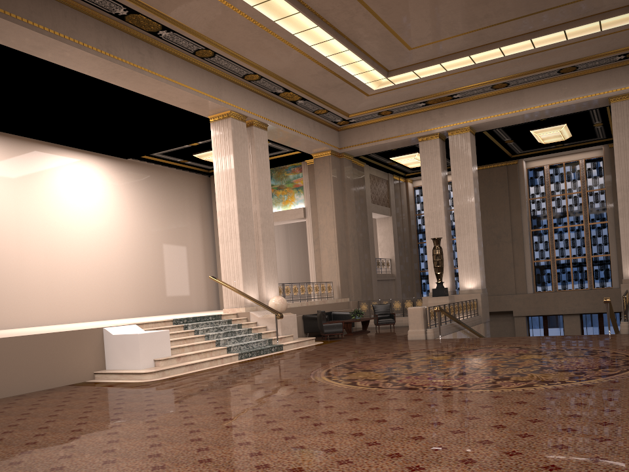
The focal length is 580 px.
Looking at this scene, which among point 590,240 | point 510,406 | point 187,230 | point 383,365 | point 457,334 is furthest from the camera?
point 590,240

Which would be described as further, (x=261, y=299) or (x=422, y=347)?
(x=261, y=299)

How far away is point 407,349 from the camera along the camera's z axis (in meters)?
12.0

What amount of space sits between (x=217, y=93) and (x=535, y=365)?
413 inches

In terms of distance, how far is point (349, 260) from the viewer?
2100 cm

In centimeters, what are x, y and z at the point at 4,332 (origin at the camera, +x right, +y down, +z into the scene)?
(-696, 215, 1279)

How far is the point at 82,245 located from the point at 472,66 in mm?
12626

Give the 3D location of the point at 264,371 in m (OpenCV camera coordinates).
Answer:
(-0.89, 2.40, 10.07)

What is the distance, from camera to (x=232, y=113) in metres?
15.9

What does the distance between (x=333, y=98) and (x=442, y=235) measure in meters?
5.68

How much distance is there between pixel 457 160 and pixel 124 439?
1589cm

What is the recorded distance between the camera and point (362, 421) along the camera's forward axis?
5588 mm

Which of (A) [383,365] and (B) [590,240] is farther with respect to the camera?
(B) [590,240]

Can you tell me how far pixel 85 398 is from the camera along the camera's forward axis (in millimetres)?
8405

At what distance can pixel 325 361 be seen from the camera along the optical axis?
10.9m

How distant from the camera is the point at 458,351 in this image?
11.1 metres

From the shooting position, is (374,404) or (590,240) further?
(590,240)

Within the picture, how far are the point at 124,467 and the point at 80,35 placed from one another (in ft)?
31.5

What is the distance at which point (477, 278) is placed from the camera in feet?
61.4

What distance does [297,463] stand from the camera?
4304mm

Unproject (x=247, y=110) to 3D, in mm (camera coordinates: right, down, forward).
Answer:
(-1851, -3427, 16339)

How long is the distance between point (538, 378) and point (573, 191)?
749 inches

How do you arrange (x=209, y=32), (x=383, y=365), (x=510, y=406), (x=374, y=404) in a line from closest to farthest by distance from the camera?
(x=510, y=406)
(x=374, y=404)
(x=383, y=365)
(x=209, y=32)
